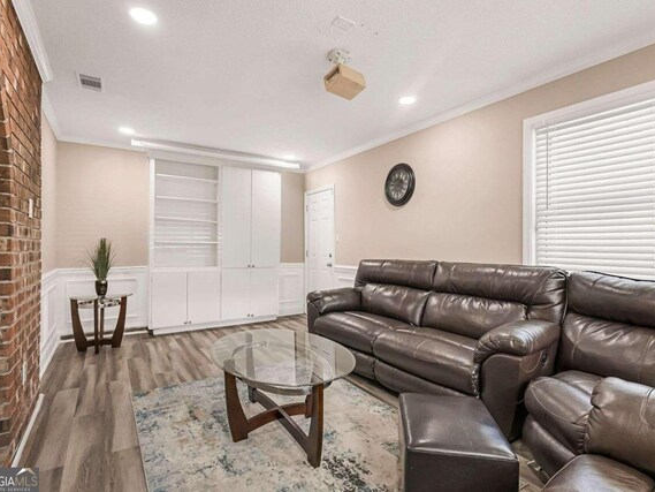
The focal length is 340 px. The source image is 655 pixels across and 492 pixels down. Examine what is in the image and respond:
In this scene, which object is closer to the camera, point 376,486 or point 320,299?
point 376,486

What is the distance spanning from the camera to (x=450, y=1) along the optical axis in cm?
193

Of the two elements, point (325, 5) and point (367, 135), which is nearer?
point (325, 5)

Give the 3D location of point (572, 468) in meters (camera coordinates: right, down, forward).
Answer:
(0.81, 0.74, 1.10)

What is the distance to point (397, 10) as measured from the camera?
2016 millimetres

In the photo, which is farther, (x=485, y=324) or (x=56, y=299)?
(x=56, y=299)

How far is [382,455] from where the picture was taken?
1.94 metres

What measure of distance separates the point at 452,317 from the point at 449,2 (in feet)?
7.49

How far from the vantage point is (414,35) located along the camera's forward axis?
224 centimetres

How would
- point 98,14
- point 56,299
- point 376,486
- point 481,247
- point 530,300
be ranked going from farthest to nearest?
point 56,299
point 481,247
point 530,300
point 98,14
point 376,486

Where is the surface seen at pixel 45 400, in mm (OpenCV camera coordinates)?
(-2148, 1177, 2611)

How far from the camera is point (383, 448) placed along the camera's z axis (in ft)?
6.59

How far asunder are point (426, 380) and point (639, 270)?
1.65 m

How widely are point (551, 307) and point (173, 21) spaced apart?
10.4 ft

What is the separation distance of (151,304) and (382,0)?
4306 millimetres

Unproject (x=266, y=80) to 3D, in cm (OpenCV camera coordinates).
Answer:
(-52, -141, 288)

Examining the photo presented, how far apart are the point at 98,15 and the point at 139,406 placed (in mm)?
2638

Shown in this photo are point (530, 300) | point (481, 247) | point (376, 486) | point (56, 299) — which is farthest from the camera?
point (56, 299)

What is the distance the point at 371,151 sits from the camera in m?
4.58

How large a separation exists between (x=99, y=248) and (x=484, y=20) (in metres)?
4.58

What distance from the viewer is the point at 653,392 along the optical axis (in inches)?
45.1

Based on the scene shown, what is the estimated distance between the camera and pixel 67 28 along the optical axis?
7.30 ft

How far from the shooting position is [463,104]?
3300mm
